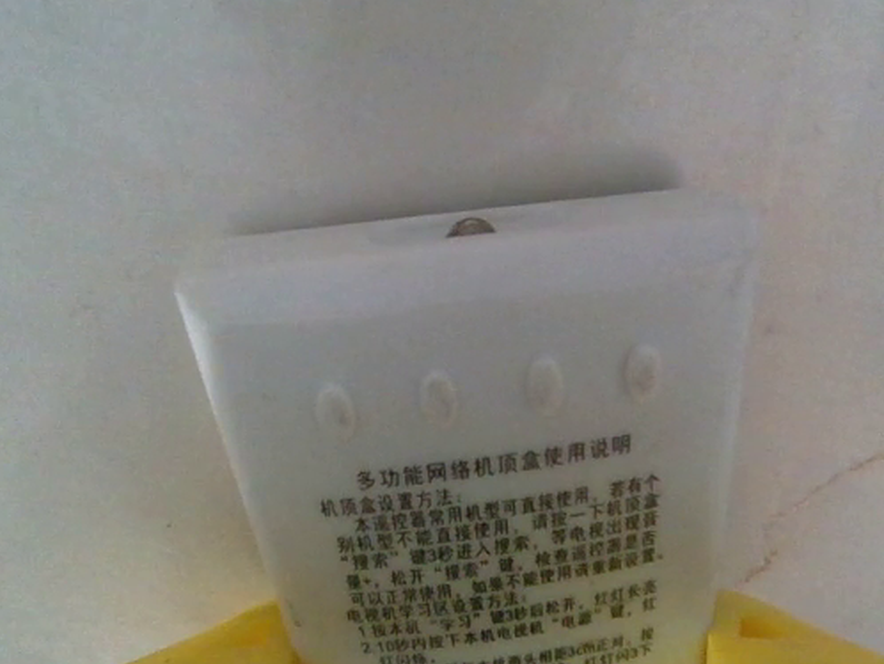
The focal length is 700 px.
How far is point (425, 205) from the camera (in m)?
0.067
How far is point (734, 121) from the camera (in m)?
0.067
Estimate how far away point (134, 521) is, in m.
0.081
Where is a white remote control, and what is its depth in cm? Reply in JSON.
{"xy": [476, 414], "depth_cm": 5.9}
